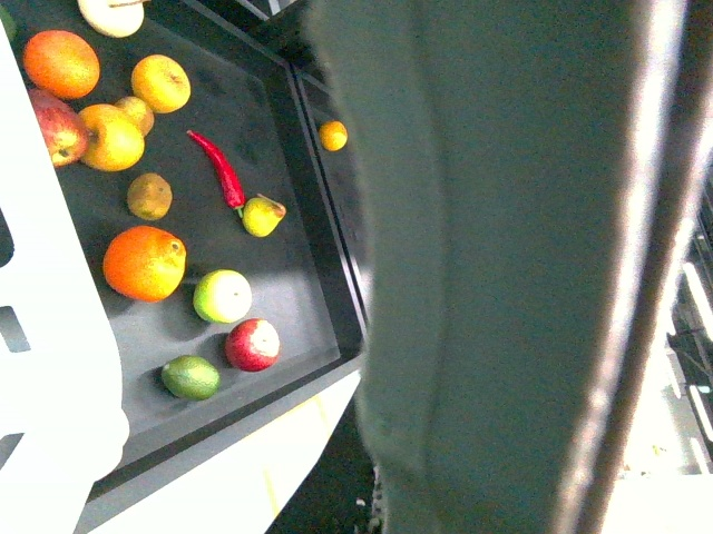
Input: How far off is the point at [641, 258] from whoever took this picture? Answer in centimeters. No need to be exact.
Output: 8
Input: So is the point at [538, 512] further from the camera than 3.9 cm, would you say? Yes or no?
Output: yes
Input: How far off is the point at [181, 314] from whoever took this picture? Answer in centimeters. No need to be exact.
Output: 64
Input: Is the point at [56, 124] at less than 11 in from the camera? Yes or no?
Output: no
